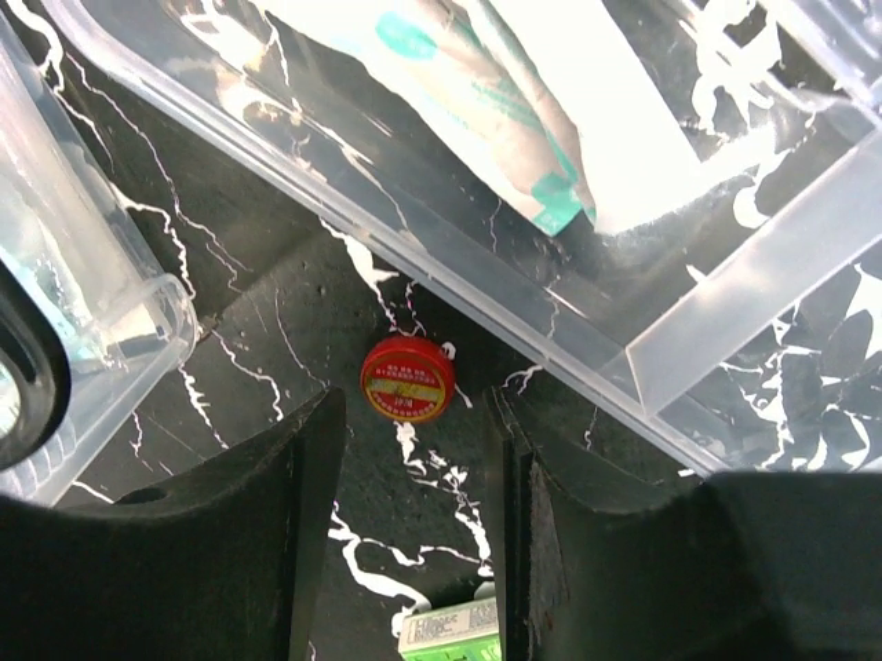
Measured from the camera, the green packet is 196 mm away.
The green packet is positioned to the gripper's right.
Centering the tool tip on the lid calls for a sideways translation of 1 mm left.
